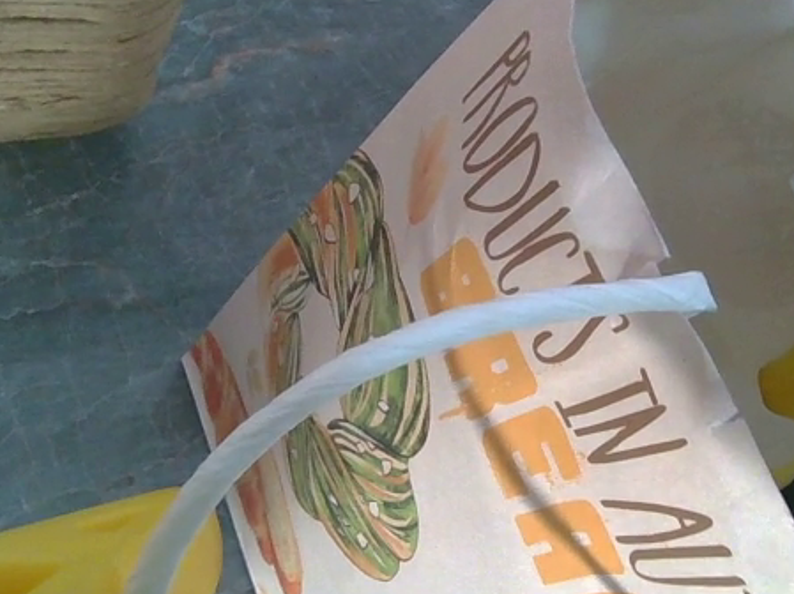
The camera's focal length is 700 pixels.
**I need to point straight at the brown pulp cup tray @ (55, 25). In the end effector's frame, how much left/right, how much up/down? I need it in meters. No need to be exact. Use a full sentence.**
To center the brown pulp cup tray @ (55, 25) on the tool axis, the gripper moves 0.15 m left and 0.04 m up.

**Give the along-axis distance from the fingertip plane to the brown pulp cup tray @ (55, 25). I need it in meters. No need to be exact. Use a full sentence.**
Counting only the direction the gripper points, the brown pulp cup tray @ (55, 25) is ahead of the jaw tips by 0.16 m.

